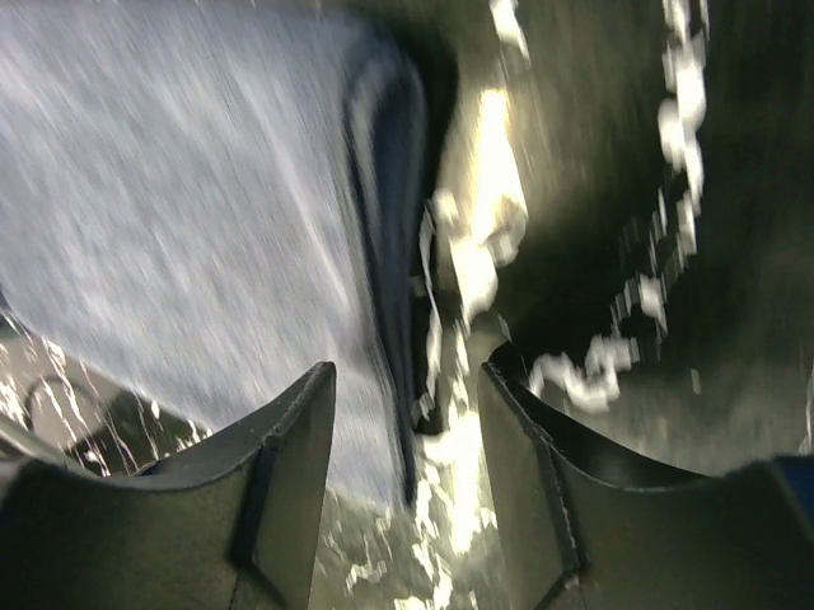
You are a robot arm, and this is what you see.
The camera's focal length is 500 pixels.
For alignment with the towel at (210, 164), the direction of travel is left.
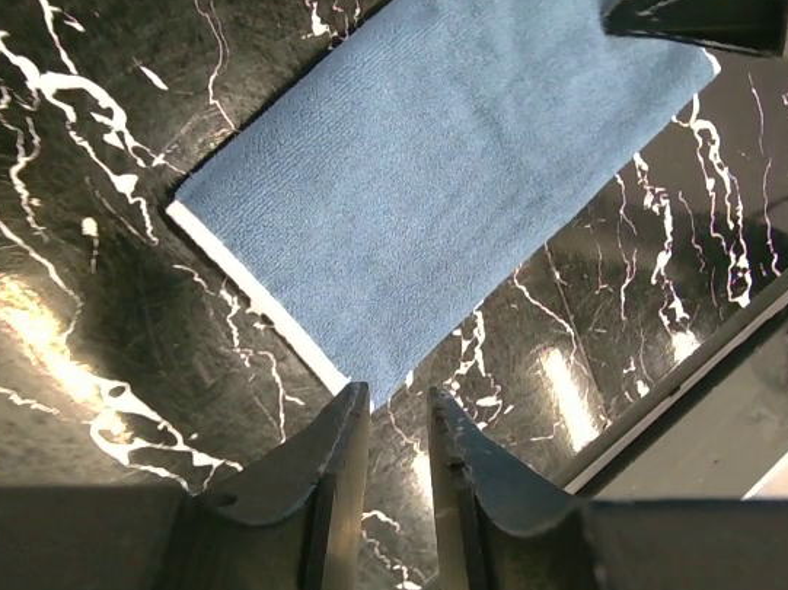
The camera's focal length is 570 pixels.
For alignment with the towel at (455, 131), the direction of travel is right.
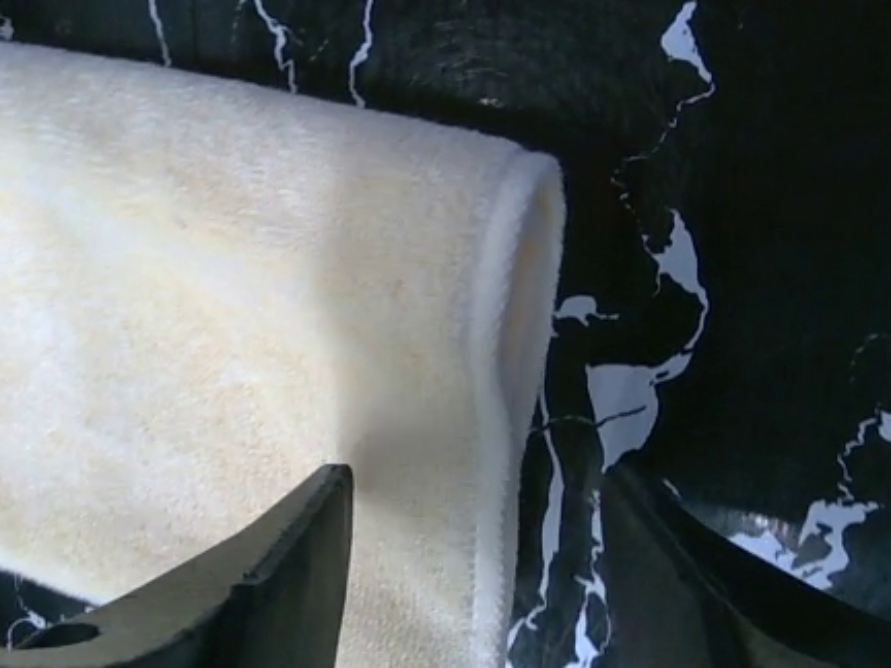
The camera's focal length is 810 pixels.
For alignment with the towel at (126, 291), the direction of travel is left.
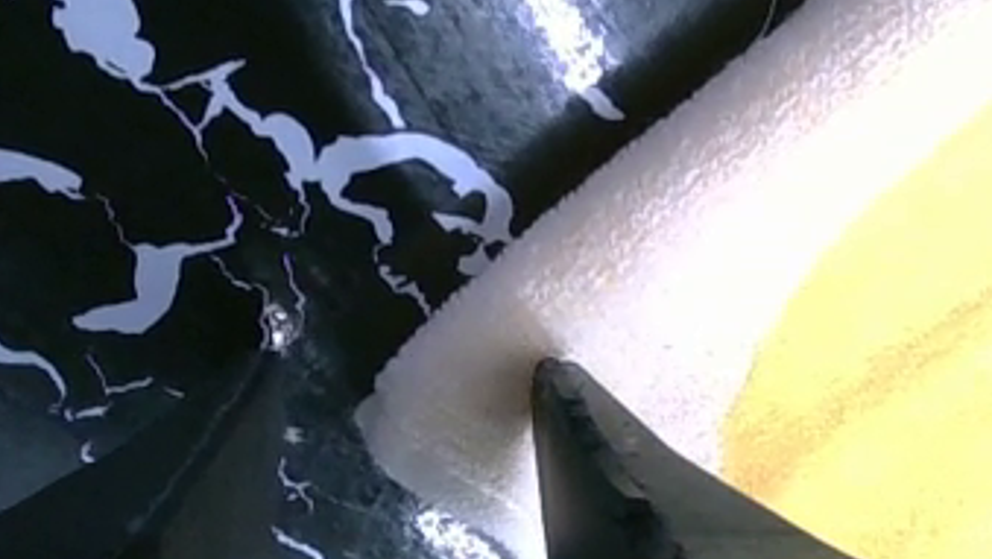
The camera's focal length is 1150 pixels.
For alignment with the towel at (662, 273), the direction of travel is right.
